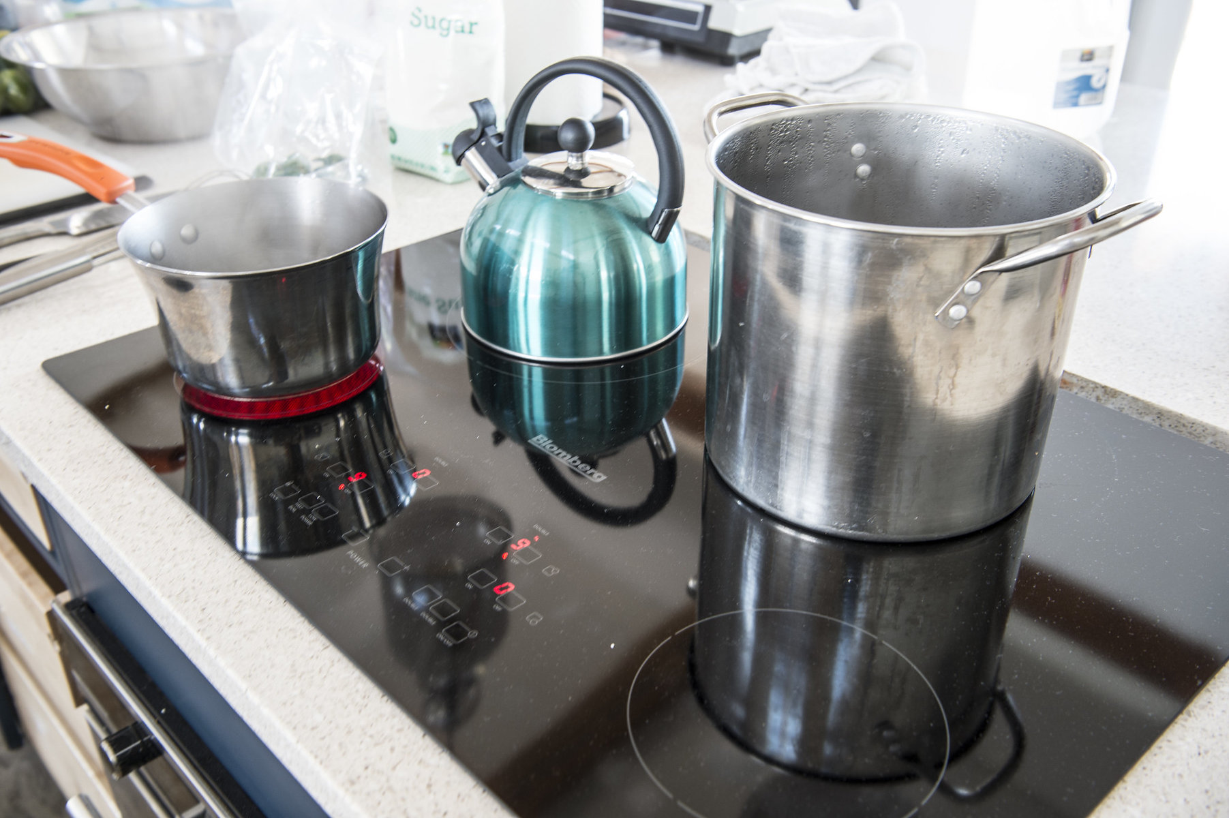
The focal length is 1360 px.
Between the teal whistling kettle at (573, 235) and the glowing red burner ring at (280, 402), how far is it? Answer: 25.6 centimeters.
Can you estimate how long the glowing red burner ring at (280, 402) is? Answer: 14.0 centimeters.
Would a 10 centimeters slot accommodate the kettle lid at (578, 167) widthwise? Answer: Yep.
